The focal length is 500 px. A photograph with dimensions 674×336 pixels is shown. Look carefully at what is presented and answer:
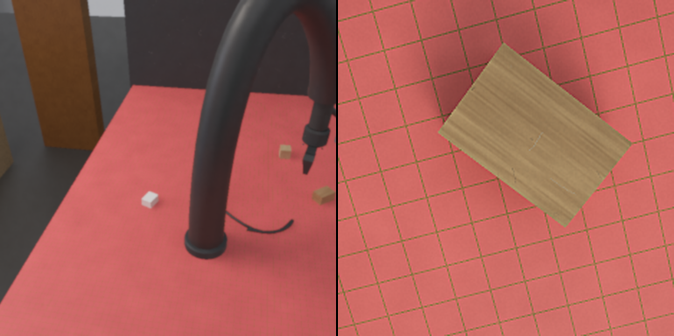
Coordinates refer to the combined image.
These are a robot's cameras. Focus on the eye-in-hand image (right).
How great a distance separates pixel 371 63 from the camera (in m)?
0.152

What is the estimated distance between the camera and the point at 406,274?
6.33 inches

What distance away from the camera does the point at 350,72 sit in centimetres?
15.2

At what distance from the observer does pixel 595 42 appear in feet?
0.507

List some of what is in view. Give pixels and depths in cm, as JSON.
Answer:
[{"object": "block", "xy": [534, 135], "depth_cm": 13.4}]

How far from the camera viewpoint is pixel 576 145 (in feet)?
0.442
